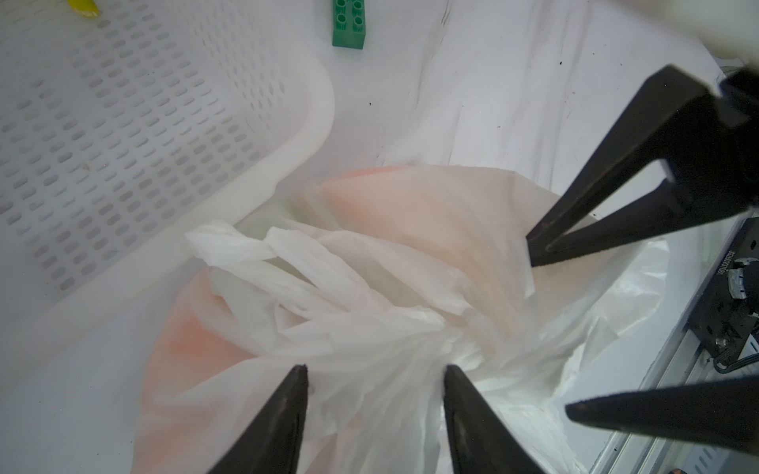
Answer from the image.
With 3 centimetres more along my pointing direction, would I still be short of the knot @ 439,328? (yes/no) no
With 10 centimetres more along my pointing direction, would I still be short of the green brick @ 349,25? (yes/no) yes
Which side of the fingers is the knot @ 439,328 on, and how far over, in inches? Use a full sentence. To line the gripper up with the knot @ 439,328, it needs to move 1.0 inches right.
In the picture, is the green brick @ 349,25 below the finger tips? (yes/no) No.
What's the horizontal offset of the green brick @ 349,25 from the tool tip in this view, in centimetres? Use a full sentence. The left/right gap between the gripper fingers and the green brick @ 349,25 measures 2.2 centimetres left.
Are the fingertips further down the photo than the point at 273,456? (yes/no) No.
